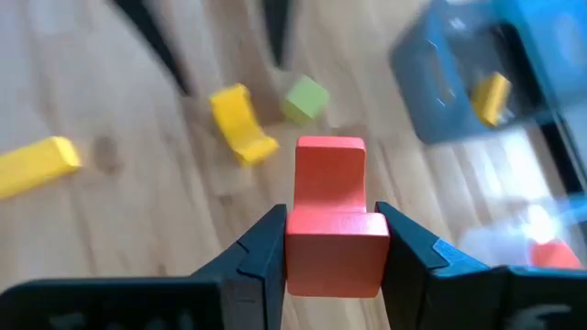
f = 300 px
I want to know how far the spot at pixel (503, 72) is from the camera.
It's about 0.373m away.

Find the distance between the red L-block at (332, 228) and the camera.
Maybe 0.084m.

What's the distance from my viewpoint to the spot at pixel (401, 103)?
About 0.326m from the camera.

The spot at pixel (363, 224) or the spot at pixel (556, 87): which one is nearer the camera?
The closer one is the spot at pixel (363, 224).

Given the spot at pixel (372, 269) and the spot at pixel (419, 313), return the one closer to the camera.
The spot at pixel (419, 313) is closest.

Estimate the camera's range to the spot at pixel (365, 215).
0.089m or so.

